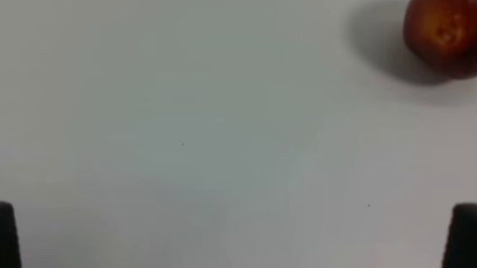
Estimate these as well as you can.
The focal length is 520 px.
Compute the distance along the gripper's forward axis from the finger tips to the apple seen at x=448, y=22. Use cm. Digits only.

24.3

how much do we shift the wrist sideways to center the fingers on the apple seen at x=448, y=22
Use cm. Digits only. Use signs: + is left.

-15.3

